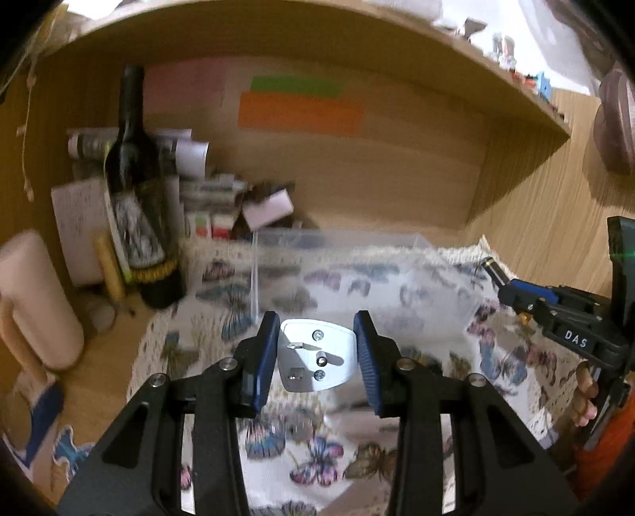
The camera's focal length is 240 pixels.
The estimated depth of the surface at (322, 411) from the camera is 19.1 cm.
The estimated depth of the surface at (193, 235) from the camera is 30.6 cm.
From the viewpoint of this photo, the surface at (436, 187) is 46.8 cm away.
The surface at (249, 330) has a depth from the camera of 26.0 cm.
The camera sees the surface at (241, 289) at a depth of 31.4 cm.
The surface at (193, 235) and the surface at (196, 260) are 3.9 cm apart.
